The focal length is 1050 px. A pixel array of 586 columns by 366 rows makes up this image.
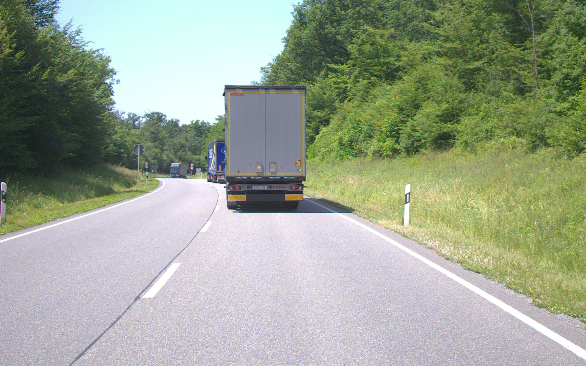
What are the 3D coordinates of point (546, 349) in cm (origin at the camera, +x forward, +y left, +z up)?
(874, -213, -141)

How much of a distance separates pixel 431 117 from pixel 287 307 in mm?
53993

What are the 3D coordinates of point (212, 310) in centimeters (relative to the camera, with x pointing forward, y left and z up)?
(1082, 81, -135)

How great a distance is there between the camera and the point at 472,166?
46517 millimetres

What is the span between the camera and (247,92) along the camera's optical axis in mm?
31858

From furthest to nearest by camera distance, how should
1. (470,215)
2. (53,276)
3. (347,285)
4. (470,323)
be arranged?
(470,215) > (53,276) > (347,285) > (470,323)

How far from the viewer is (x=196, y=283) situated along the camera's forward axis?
13305mm

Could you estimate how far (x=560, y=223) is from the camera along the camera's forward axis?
22.4 metres

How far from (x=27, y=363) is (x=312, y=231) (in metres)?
16.0

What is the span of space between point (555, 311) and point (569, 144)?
2667cm

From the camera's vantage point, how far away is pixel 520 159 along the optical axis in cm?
4240

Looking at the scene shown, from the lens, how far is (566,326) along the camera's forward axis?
9983 millimetres

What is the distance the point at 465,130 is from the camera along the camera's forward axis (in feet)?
198

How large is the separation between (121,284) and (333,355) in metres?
5.37

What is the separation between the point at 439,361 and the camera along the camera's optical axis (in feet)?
27.0

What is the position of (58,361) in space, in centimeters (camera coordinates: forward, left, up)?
(806, 179, -140)

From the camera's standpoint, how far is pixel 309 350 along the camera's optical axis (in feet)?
27.8

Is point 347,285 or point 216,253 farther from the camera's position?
point 216,253

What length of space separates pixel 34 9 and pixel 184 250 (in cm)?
3997

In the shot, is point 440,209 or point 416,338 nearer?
point 416,338

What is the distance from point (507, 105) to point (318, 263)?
3941cm

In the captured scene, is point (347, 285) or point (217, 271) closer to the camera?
point (347, 285)

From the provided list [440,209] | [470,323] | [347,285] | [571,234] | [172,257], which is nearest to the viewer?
[470,323]
